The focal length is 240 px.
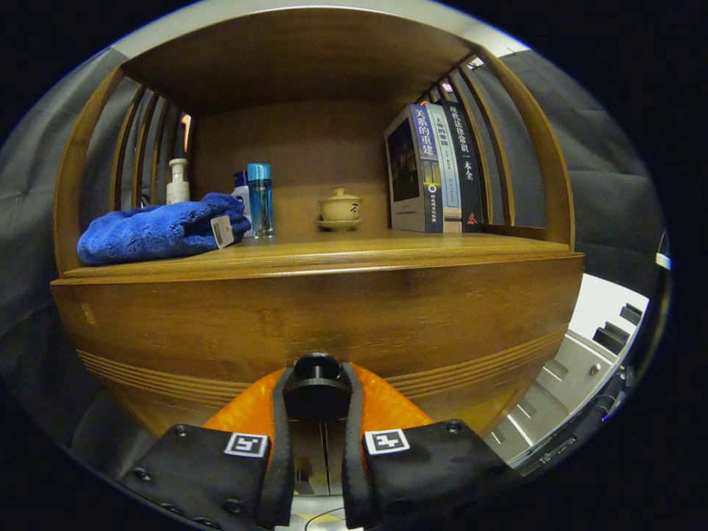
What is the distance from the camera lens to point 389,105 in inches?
18.86

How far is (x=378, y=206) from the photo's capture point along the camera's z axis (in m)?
0.53

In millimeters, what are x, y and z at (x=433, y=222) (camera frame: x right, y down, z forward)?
(122, -75, 349)

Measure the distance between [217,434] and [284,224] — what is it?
49.8 centimetres

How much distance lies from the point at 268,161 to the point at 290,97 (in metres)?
0.21

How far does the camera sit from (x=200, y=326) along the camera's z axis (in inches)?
5.32

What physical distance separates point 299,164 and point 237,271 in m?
0.44

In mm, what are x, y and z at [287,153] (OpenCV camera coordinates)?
(-140, -293, 474)

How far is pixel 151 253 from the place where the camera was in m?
0.15

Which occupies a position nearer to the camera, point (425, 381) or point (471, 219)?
point (425, 381)

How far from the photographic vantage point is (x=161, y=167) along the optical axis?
29.9cm

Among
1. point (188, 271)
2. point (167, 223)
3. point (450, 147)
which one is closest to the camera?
point (188, 271)

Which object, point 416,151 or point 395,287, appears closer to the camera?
point 395,287

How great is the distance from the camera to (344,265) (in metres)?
0.14

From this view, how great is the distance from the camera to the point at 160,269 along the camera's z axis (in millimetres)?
128

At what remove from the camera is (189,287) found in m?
0.13

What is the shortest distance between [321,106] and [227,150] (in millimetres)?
257

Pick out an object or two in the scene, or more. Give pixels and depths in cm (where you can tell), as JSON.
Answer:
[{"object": "plush blue towel", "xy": [156, 231], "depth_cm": 14.9}, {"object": "countertop", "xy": [357, 246]}]
